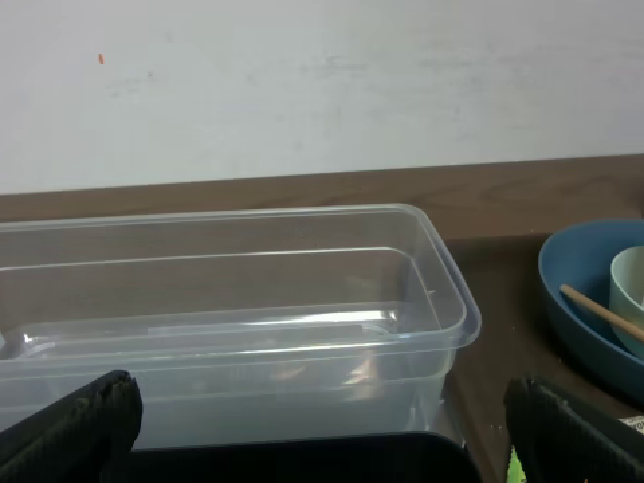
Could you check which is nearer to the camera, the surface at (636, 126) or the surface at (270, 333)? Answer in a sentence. It looks like the surface at (270, 333) is nearer.
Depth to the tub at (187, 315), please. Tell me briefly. About 347mm from the camera.
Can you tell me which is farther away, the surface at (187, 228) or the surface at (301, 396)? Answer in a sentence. I think the surface at (187, 228).
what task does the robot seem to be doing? unclear, maybe moving items between containers
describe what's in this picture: A clear plastic bin sits on a dark brown surface against a white wall, with a black object in front of it and a blue bowl holding a pale cup and a thin stick on the right.
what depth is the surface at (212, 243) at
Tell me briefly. 313mm, roughly.
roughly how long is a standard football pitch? about 105 metres
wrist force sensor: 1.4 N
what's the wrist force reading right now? The wrist force sensor reads 1.4 N.
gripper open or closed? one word open
